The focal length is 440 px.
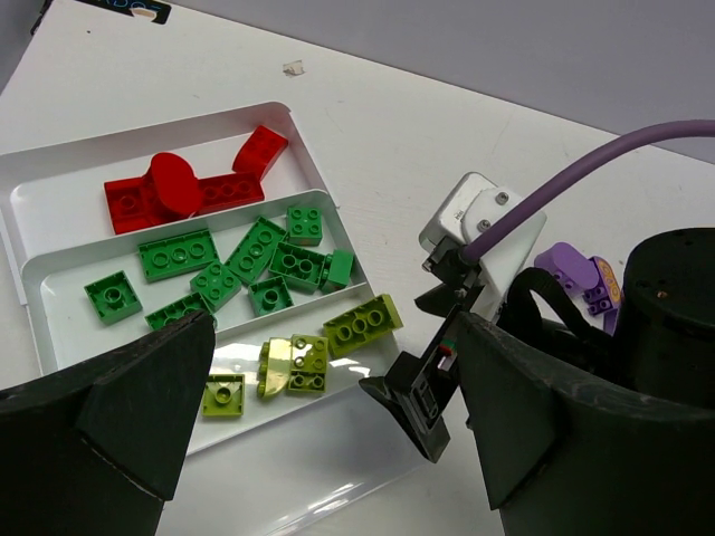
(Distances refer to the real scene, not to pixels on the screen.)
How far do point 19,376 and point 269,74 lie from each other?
0.395 m

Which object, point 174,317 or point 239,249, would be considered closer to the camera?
point 174,317

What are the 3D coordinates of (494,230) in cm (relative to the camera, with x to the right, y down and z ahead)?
(6.4, -1.8, 19.4)

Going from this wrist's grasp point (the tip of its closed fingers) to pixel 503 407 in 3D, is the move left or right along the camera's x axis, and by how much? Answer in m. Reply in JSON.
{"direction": "right", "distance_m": 0.042}

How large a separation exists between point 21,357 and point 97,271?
8.6 centimetres

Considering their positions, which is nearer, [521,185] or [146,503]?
[146,503]

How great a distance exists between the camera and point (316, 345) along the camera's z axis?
38.1 centimetres

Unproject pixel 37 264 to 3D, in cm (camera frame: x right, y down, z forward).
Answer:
(-25.1, -0.7, 34.9)

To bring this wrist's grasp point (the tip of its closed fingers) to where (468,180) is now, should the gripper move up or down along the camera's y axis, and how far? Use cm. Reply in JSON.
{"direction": "up", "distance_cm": 6.0}

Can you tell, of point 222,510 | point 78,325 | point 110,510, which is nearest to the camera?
point 110,510

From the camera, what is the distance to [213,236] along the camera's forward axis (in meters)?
0.414

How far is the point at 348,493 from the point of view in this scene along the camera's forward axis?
0.363 m

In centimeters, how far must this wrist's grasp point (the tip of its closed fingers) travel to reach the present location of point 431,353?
9.0

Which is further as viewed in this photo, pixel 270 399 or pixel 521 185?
pixel 521 185

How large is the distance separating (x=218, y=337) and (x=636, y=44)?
57.5 centimetres

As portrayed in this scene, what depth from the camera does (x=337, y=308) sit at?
1.378ft

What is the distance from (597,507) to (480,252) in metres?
0.136

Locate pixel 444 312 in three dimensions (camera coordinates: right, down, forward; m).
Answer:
(0.075, 0.032, 0.348)

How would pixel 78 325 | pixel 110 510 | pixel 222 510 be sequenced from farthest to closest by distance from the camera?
1. pixel 78 325
2. pixel 222 510
3. pixel 110 510

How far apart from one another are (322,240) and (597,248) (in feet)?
1.156

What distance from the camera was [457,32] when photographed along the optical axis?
1.714 ft

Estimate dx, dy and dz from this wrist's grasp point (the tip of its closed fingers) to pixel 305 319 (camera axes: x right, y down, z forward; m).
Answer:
(-0.035, 0.027, 0.258)

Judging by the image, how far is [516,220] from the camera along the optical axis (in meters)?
0.193

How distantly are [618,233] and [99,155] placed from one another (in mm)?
604

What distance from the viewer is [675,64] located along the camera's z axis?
0.532 metres

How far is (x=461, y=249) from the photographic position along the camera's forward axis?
199mm

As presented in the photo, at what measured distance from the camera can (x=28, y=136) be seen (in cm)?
41.0
